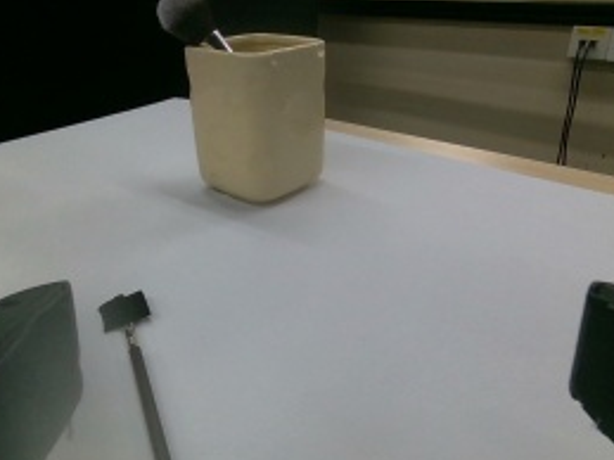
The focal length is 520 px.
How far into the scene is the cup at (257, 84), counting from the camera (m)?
0.336
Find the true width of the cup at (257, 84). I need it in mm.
97
